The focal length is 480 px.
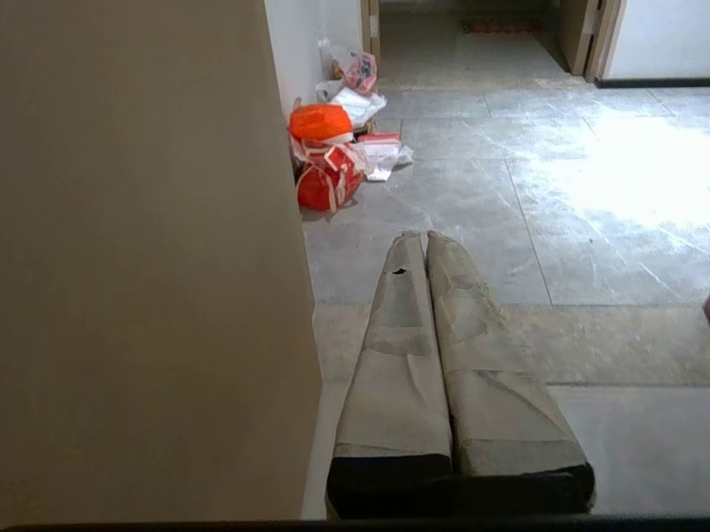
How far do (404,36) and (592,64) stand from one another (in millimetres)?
1386

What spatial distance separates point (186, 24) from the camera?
1.360ft

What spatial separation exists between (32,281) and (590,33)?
109.20 inches

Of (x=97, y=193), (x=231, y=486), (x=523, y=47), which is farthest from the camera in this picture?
(x=523, y=47)

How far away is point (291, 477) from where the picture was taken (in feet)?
2.565

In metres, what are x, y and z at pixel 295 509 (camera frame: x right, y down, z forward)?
(-0.097, 0.403, 0.796)

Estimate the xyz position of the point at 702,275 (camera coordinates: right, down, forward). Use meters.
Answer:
(0.933, 0.025, 1.237)

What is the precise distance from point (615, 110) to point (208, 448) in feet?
7.584

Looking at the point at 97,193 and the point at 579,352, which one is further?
the point at 579,352

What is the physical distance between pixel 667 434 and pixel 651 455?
6.7 centimetres

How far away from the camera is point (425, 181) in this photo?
172.4 cm

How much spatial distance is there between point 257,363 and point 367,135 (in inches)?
56.04

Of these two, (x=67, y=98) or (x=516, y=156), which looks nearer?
(x=67, y=98)

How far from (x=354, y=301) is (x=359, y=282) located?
75mm

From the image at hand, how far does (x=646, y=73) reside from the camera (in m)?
2.289

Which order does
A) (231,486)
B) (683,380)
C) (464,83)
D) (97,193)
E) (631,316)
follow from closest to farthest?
1. (97,193)
2. (231,486)
3. (683,380)
4. (631,316)
5. (464,83)

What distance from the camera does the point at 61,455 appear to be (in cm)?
26.1

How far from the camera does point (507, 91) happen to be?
2375mm

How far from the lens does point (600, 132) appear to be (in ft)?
6.440

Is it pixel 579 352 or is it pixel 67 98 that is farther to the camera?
pixel 579 352

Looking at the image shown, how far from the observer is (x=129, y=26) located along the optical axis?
1.070 ft

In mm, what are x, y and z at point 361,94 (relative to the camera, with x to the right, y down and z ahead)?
(33, -788, 2239)

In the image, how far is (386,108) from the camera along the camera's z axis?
2.297m
